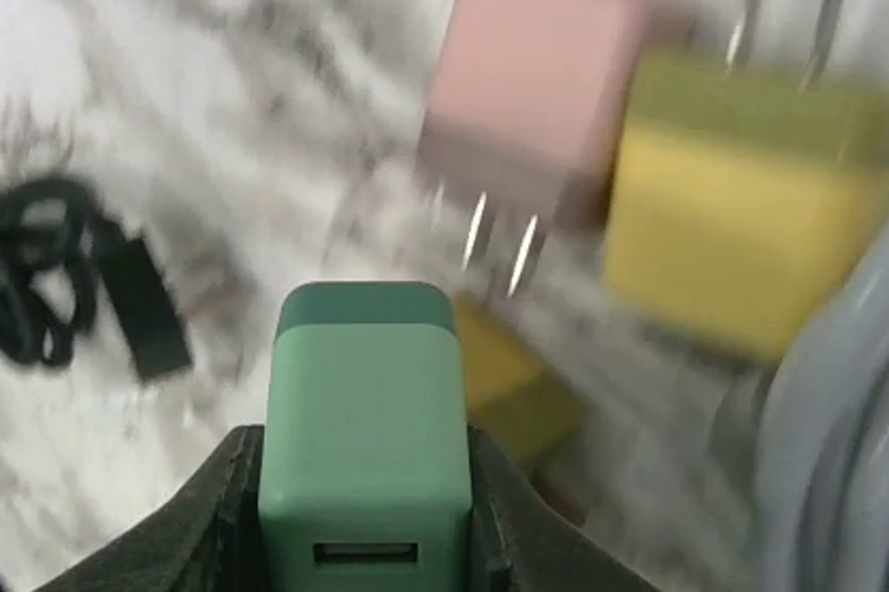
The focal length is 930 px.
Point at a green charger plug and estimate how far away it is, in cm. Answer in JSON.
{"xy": [365, 439], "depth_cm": 11.7}
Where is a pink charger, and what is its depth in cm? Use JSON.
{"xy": [555, 26], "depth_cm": 16.3}
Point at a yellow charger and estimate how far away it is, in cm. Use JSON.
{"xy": [762, 152], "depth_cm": 14.4}
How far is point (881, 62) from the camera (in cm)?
15.4
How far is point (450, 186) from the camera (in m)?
0.185
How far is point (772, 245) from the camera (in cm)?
14.6
